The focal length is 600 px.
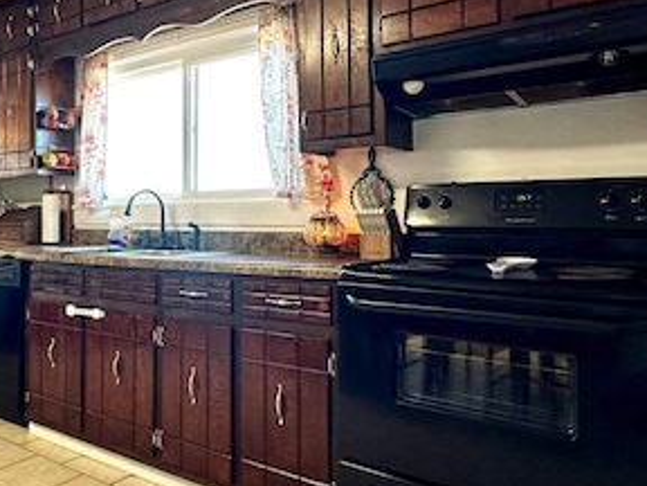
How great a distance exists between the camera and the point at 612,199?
2.09 m

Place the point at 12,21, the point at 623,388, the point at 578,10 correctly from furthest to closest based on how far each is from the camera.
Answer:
1. the point at 12,21
2. the point at 578,10
3. the point at 623,388

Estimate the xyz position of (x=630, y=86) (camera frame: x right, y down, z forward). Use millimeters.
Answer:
(957, -528, 2244)

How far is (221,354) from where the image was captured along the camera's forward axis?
232cm

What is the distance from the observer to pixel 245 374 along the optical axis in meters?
2.27

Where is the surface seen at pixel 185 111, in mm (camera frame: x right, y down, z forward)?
(-801, -749, 3248)

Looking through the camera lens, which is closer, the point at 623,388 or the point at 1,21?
the point at 623,388

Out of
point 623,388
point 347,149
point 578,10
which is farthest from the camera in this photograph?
point 347,149

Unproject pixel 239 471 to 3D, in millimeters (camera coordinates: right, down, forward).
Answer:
(-348, 862, 2310)

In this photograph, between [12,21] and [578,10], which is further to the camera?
[12,21]

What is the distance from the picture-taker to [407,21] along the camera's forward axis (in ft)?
7.57

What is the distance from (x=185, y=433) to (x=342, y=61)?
5.35ft

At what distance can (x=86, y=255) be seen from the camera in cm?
263

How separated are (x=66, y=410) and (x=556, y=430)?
2.09 meters

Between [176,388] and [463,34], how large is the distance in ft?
5.67

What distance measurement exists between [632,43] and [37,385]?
2815 millimetres

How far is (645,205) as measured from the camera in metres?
2.06

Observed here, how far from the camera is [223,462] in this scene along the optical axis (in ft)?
7.65

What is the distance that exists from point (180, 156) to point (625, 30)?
2133mm

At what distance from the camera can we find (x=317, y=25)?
2489mm

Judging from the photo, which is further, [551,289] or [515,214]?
[515,214]

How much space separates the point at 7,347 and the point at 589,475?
8.62 feet

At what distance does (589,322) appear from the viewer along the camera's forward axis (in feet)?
5.65
